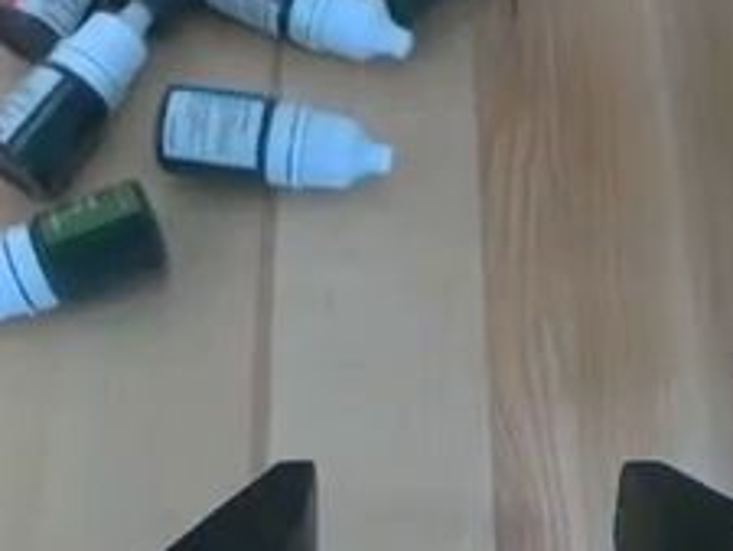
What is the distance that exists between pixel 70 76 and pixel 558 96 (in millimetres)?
107

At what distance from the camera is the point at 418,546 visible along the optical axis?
0.655ft

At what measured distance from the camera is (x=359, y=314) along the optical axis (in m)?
0.219

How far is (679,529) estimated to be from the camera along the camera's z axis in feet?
0.289

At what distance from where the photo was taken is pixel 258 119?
0.710 ft

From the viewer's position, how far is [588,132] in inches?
9.35

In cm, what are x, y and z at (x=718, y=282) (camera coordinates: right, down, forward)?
(7.4, 0.2, 22.3)

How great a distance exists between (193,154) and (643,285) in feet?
0.318

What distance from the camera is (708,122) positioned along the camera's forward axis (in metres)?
0.239

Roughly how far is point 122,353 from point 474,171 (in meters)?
0.085

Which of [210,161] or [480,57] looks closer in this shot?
[210,161]

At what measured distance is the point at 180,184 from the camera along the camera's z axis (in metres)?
0.231

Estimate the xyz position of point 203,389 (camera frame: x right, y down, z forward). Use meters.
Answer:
(-0.033, 0.023, 0.212)

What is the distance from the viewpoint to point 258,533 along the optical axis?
0.285 feet

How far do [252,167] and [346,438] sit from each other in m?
0.058

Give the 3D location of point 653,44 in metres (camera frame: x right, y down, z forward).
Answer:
(0.066, -0.053, 0.248)

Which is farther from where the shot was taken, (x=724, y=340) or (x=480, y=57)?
(x=480, y=57)

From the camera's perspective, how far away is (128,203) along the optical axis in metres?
0.208

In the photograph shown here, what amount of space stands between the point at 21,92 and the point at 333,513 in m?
0.107

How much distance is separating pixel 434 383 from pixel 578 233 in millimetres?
46
